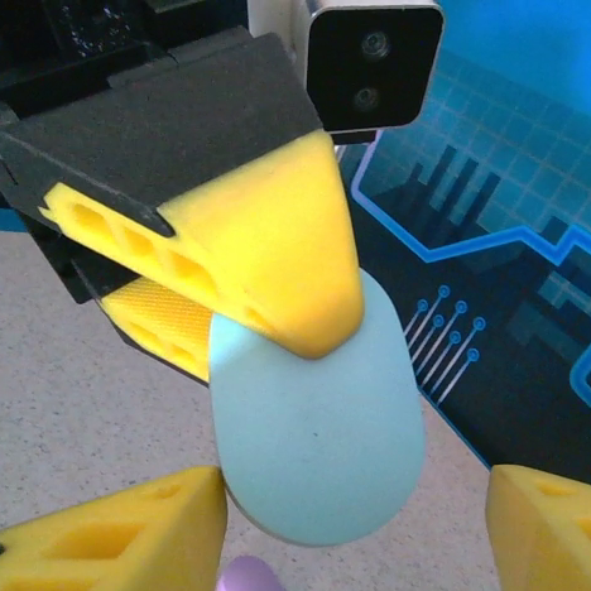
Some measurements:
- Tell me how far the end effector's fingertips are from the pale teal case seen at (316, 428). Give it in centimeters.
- 1.6 cm
